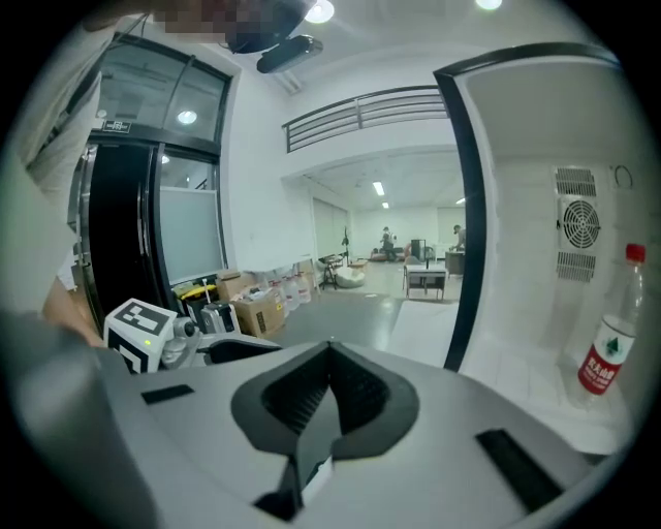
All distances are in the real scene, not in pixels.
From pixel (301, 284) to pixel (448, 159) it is 3.6 meters.
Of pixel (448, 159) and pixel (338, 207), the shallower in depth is pixel (448, 159).
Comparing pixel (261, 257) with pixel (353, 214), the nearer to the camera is pixel (261, 257).
